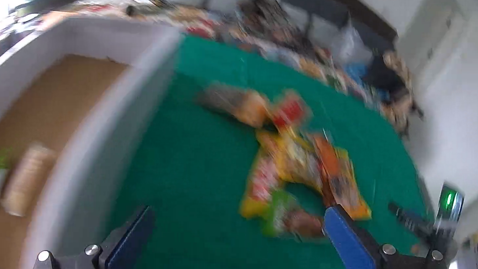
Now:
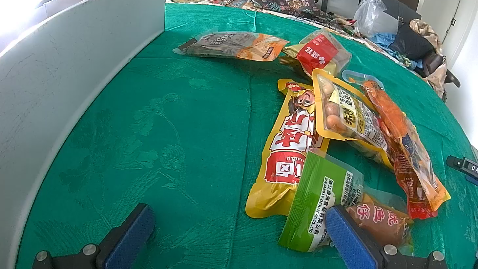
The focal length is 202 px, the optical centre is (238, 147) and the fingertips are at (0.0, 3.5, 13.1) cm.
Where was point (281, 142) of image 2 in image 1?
[258, 179]
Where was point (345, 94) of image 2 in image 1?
[299, 150]
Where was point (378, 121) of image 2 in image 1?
[319, 167]
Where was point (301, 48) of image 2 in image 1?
[276, 110]
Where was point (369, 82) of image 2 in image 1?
[320, 138]
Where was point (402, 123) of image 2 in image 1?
[338, 168]
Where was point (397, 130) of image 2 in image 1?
[330, 174]
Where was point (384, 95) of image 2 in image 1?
[329, 147]
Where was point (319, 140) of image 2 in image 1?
[279, 178]
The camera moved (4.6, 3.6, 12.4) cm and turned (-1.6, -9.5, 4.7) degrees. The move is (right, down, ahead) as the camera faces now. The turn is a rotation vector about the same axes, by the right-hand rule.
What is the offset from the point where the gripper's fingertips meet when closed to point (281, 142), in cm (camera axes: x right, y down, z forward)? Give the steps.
Same point in image 1: (258, 179)
Lens distortion: small
With the camera's turn undone = (258, 179) rotated by (1.6, 9.5, -4.7) degrees = (295, 171)
Disparity in y = 171 - 142 = 29 px
Pixels from centre = 171 - 147 = 24 px
Depth = (focal length * move down - pixels from centre * move ahead) / disparity = (202 * 3.6 - 24 * 12.4) / 29 = (727.2 - 297.6) / 29 = 429.6 / 29 = 14.8 cm
Right of the camera = (x - centre x) * depth / focal length = (281 - 238) * 14.8 / 202 = 3.2 cm
Down from the camera = (y - centre y) * depth / focal length = (142 - 147) * 14.8 / 202 = -0.4 cm
Offset = (right, down, depth) - fingertips = (3.2, -0.4, 14.8) - (0.0, 3.5, 13.1) = (3.2, -3.9, 1.7) cm
Between the fingers? no
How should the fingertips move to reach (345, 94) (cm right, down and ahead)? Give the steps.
Same point in image 1: (299, 150)
Lens distortion: too large to triangulate
Estimated depth: about 16.8 cm
Right of the camera: about 10.2 cm
Down from the camera: about -5.0 cm
Offset = (right, down, depth) - fingertips = (10.2, -5.0, 16.8) - (0.0, 3.5, 13.1) = (10.2, -8.5, 3.7) cm
Between the fingers? no
